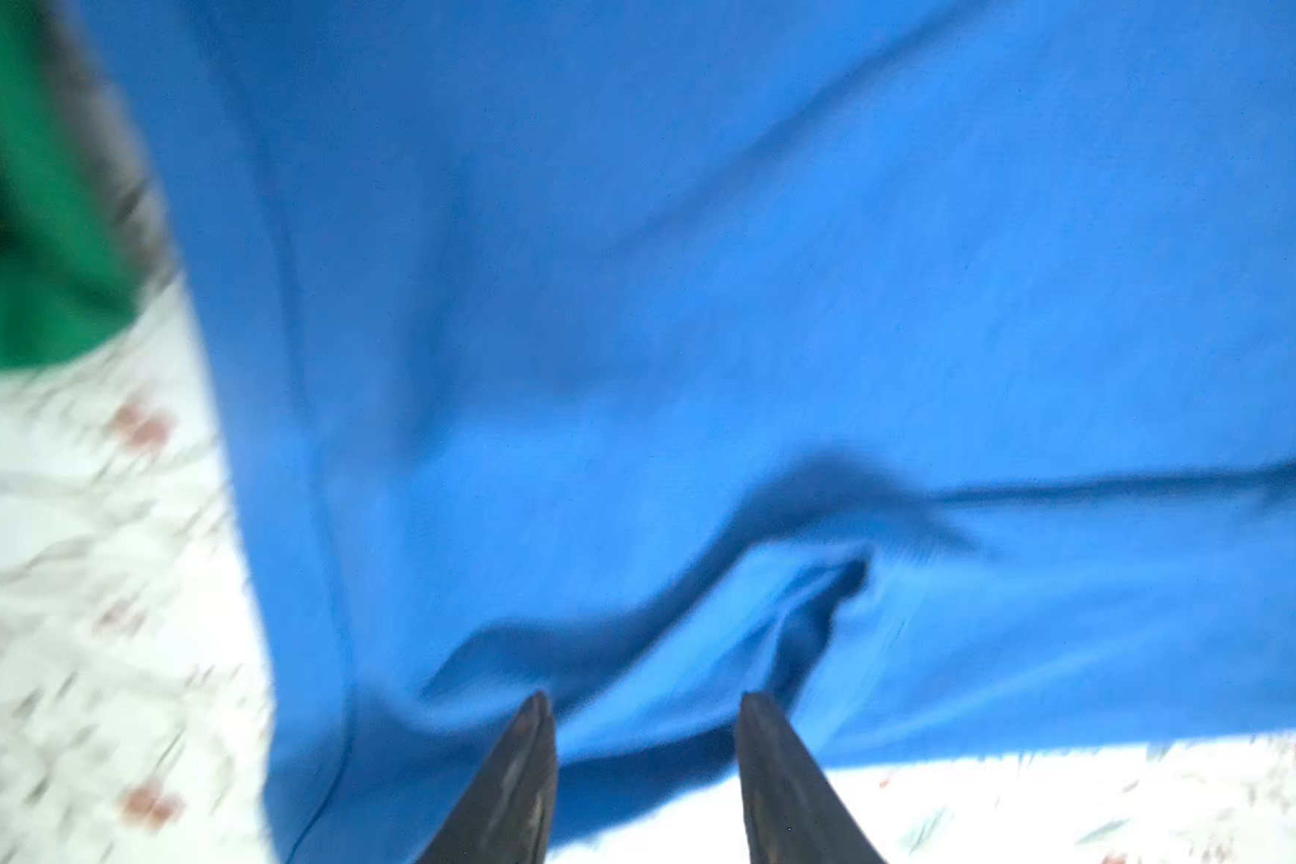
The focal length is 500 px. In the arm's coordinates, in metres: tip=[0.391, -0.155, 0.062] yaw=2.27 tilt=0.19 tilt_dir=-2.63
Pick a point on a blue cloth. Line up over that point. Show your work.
Blue cloth: pixel (840, 356)
Spot straight below the gripper: (643, 570)
Error right in the image ≈ 0.052 m
Error up in the image ≈ 0.059 m
Image right, in the arm's axes = (cos(yaw), sin(yaw)) = (cos(2.27), sin(2.27)) = (-0.644, 0.765)
Image up, in the arm's axes = (-sin(yaw), cos(yaw)) = (-0.765, -0.644)
Move = error right · image right + error up · image up = 0.052 · (-0.644, 0.765) + 0.059 · (-0.765, -0.644) = (-0.079, 0.002) m
Target = tip + move = (0.391, -0.155) + (-0.079, 0.002) = (0.312, -0.153) m
Distance to move = √((-0.079)² + 0.002²) = 0.079 m
Already lined up (within 0.02 m)? 0.079 ≥ 0.02, so no
